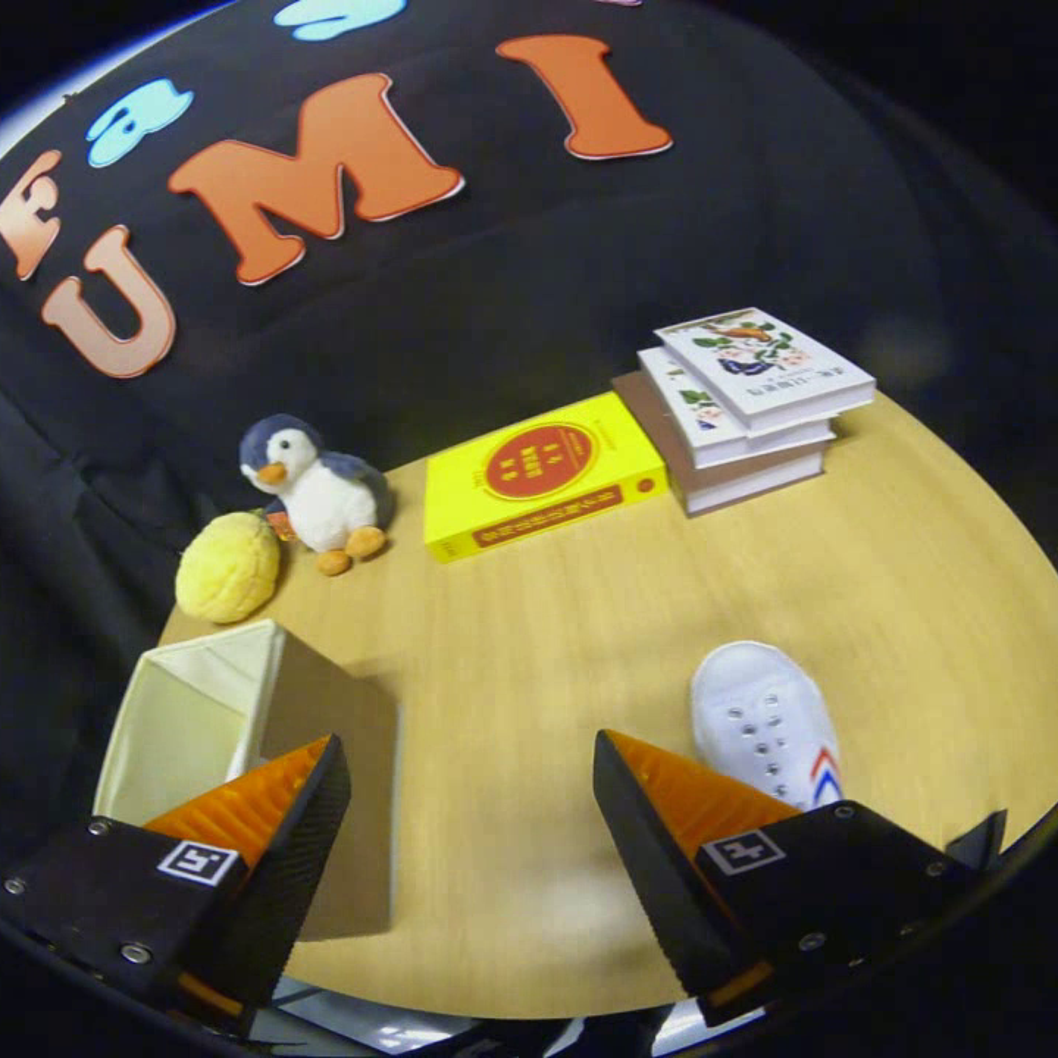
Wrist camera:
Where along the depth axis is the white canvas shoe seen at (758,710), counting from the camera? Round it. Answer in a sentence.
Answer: The white canvas shoe seen at (758,710) lies at roughly 0.24 m from the camera.
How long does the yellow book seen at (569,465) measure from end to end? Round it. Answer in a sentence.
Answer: At full length, the yellow book seen at (569,465) measures close to 0.26 m.
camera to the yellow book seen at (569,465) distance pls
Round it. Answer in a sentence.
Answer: Seen from the camera, the yellow book seen at (569,465) lies at a depth of 0.50 m.
